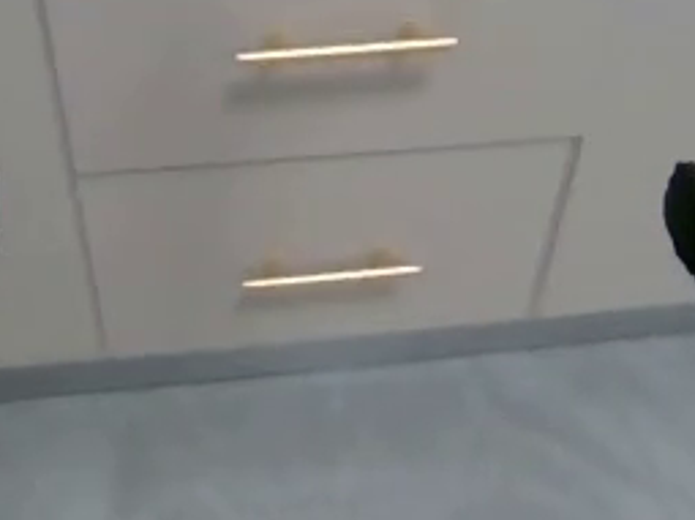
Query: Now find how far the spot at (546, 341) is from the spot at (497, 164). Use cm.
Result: Estimated: 23.8 centimetres.
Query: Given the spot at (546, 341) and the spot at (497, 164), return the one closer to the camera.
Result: That's the spot at (497, 164).
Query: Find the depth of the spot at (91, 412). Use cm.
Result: About 83.5 centimetres.
